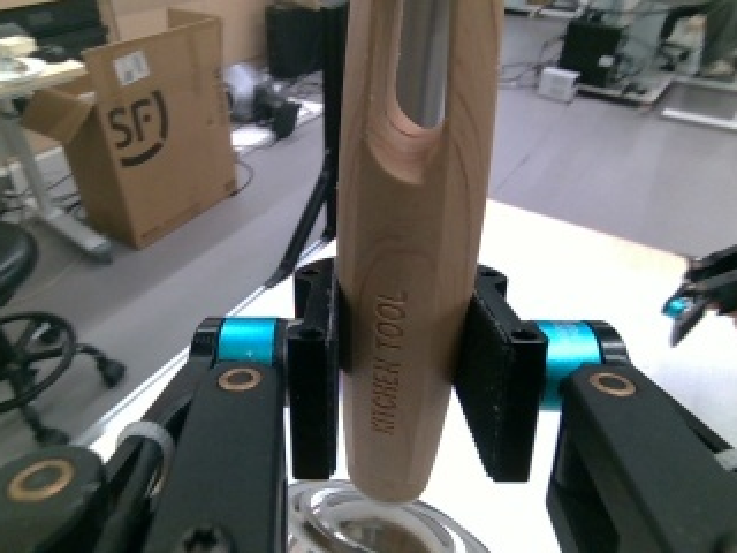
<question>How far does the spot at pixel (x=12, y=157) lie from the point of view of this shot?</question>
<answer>about 64.8 in</answer>
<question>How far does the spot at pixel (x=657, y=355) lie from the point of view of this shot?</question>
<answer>about 21.9 in</answer>
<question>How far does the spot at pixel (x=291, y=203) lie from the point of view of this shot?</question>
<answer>about 79.4 in</answer>
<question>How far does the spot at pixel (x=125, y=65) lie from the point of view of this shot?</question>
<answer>about 56.8 in</answer>
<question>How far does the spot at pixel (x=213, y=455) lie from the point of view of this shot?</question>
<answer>about 2.2 in</answer>
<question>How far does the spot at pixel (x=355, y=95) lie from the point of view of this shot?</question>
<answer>about 3.0 in</answer>
